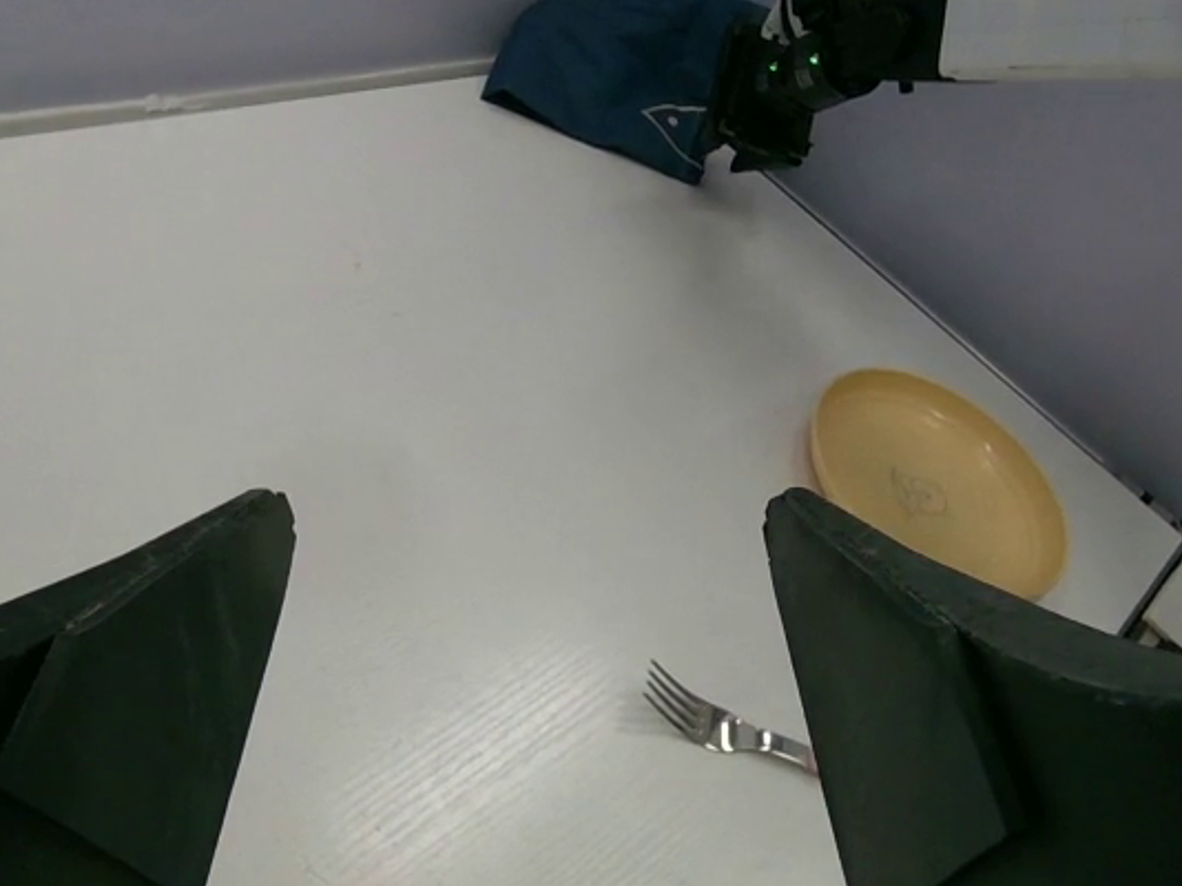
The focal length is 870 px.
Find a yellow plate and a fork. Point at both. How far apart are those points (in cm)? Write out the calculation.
Yellow plate: pixel (913, 457), depth ~ 63.6 cm
Fork: pixel (700, 720), depth ~ 45.1 cm
Difference across the image ~ 22.5 cm
Depth difference = 63.6 - 45.1 = 18.5 cm
Straight-line distance = sqrt(difference across the image**2 + depth difference**2) = sqrt(22.5**2 + 18.5**2) = 29.1 cm
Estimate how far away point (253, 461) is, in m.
0.47
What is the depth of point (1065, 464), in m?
0.70
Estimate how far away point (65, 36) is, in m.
0.59
